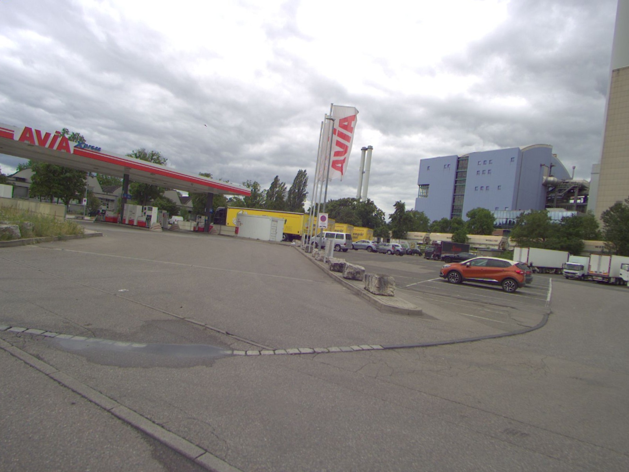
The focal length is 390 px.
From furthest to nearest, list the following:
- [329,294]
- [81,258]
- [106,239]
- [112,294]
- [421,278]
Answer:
[421,278]
[106,239]
[81,258]
[329,294]
[112,294]

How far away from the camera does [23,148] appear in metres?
28.0

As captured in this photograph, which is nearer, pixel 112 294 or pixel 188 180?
pixel 112 294

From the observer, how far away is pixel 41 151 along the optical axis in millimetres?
28143

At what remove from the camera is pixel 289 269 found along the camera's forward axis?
54.2 feet

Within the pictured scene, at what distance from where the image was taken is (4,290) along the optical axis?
6539 millimetres

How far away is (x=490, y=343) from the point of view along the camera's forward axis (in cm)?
664

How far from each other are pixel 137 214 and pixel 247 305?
30.4 metres

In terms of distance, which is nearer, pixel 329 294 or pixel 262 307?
pixel 262 307

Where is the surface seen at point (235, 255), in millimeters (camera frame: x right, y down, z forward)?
(-4078, 951, 19943)

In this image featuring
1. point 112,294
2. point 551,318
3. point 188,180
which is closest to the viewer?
point 112,294

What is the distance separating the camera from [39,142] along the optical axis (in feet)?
82.2

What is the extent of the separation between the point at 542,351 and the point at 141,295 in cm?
729

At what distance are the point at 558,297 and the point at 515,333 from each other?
545 inches

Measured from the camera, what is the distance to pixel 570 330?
9.66 metres

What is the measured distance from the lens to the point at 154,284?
8615mm

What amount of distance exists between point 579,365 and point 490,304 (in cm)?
891

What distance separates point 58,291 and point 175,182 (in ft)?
113

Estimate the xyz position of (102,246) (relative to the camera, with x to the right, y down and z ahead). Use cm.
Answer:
(-815, 39, 1479)

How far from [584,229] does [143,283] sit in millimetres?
90912

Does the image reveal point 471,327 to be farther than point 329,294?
No

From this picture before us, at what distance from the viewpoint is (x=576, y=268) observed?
5877 centimetres

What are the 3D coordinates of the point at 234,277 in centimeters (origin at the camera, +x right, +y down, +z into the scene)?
(-241, 120, 1166)
